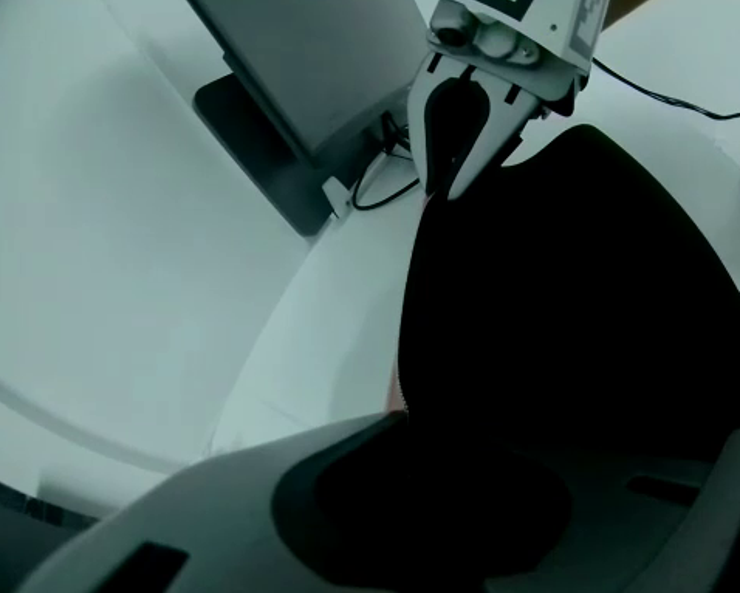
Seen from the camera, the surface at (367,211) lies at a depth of thirty-four centimetres.
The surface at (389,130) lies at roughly forty-two centimetres from the camera.
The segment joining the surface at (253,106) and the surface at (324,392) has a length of thirty-two centimetres.
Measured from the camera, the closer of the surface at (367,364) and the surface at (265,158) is the surface at (367,364).
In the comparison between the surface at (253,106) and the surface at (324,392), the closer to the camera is the surface at (324,392).
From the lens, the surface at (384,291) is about twenty-two centimetres away.
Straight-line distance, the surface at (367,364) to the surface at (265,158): twenty-seven centimetres.
